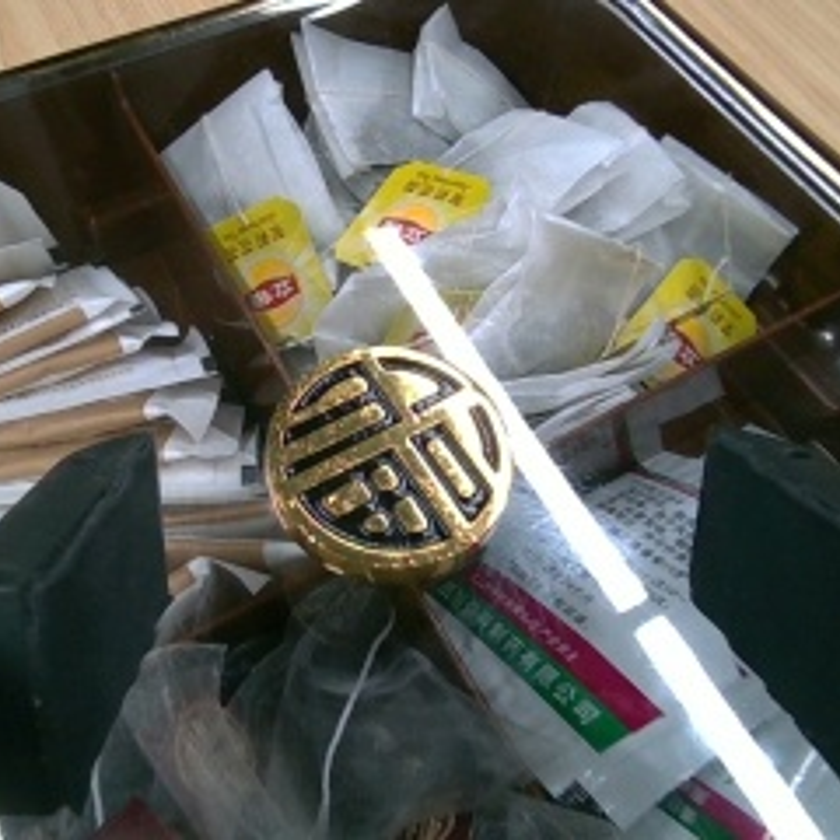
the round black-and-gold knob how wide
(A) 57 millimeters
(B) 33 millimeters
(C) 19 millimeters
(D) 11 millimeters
B
